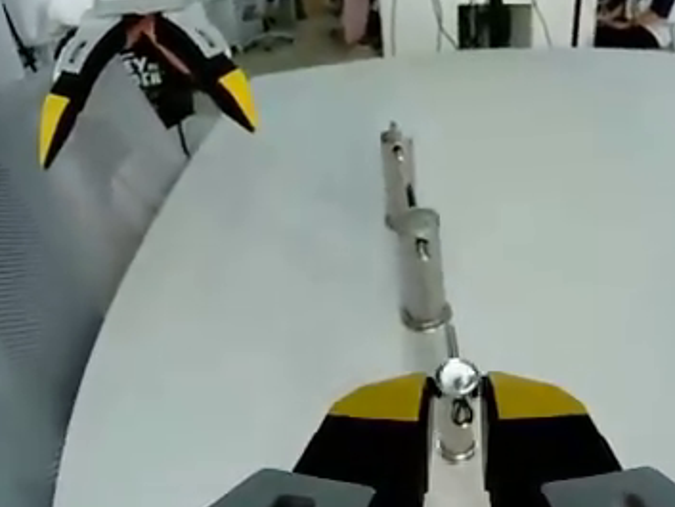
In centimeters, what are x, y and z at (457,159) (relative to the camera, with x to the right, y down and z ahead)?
(9.9, -7.8, 32.2)

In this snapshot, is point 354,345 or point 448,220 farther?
point 448,220

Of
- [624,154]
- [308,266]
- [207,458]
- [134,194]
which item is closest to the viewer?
[207,458]

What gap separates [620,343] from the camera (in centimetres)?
16.6

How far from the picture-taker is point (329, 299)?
234 millimetres

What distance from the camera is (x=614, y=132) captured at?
317mm

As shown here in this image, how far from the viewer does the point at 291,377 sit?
19.9 centimetres

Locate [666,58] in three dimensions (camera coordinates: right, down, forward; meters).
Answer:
(0.575, -0.342, 0.488)

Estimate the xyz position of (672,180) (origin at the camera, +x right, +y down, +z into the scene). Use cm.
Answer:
(27.1, -5.3, 24.8)

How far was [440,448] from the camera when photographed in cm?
15.5

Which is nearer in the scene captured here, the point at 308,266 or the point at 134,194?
the point at 308,266

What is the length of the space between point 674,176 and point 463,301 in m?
0.228

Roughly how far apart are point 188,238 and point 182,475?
18.6cm

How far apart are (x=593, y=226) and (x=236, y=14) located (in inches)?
165.01

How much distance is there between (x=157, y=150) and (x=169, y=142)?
1.9cm

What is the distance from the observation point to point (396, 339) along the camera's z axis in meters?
0.204

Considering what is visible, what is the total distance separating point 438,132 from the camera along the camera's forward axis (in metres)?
0.365

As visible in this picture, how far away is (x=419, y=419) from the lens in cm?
8.7

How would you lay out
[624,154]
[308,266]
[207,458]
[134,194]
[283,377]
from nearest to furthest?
[207,458], [283,377], [308,266], [624,154], [134,194]

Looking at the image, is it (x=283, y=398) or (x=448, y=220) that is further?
(x=448, y=220)

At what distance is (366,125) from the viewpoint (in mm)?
402

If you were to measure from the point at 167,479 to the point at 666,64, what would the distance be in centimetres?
81.1

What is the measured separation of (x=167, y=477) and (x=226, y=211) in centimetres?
21.3
